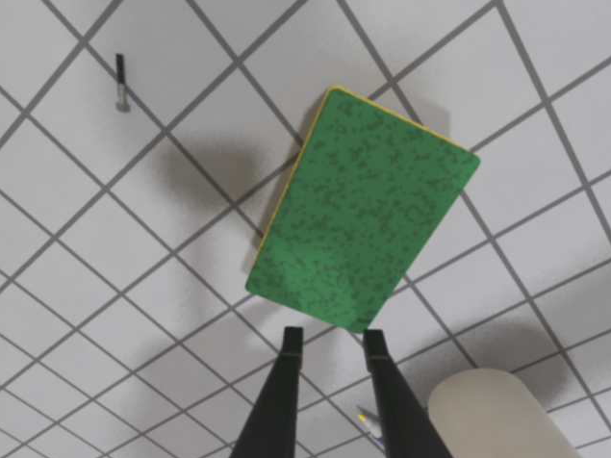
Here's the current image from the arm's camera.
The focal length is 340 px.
| the bolt at (120, 85) depth from viewpoint | 138 mm. |
| point-to-point distance the bolt at (120, 85)–the spot at (320, 201) | 95 mm. |
| the sponge at (356, 211) range from camera | 126 mm. |
| depth reading for the spot at (343, 114) | 111 mm. |
| the spot at (58, 105) z-depth | 147 mm. |
| the spot at (295, 104) depth value | 141 mm. |
| the spot at (287, 225)/the spot at (147, 272) farther from lens | The spot at (147, 272). |
